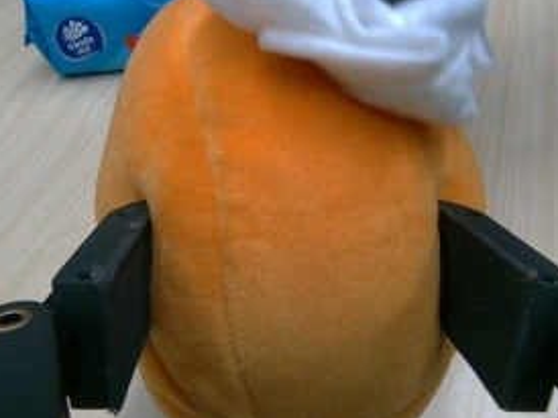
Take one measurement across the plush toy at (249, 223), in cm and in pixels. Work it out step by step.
Real span: about 7.0 cm
Endpoints: (99, 191), (436, 264)
Span in the image = sqrt((436 - 99)^2 + (264 - 191)^2) = 345 px
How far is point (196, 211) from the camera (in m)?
0.07
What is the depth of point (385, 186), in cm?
7.6
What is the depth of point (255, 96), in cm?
7.4
